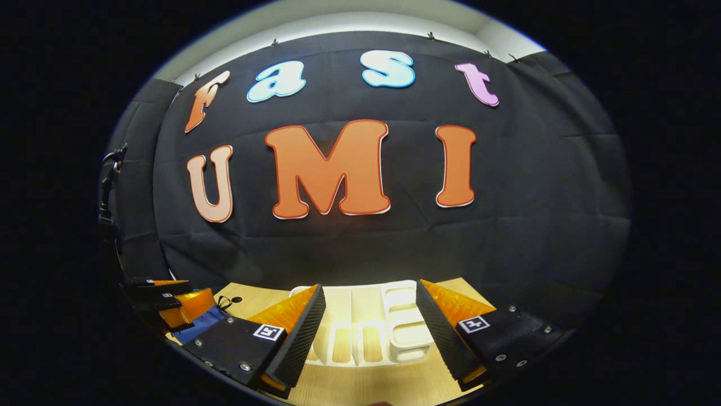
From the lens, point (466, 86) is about 490 millimeters away.
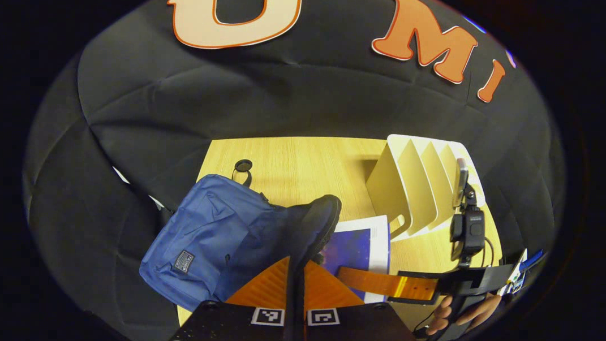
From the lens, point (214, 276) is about 240 millimeters away.
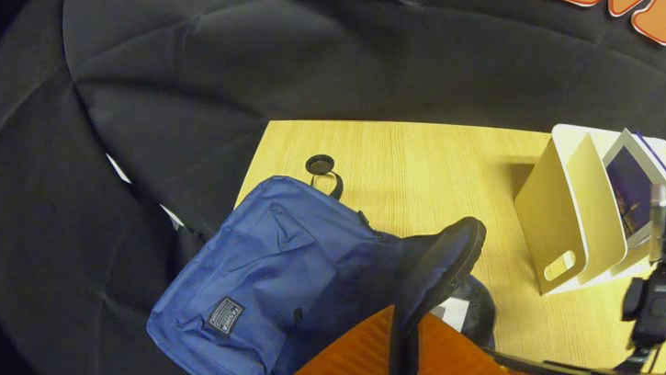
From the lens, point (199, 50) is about 439 millimeters away.
